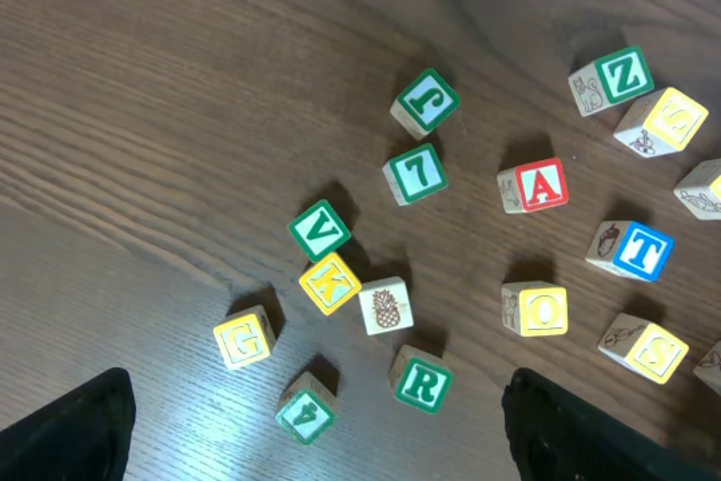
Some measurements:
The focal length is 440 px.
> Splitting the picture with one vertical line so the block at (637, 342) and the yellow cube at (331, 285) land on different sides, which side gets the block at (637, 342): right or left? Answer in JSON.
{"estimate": "right"}
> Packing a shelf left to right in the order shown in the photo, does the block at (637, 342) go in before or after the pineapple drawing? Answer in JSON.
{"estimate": "after"}
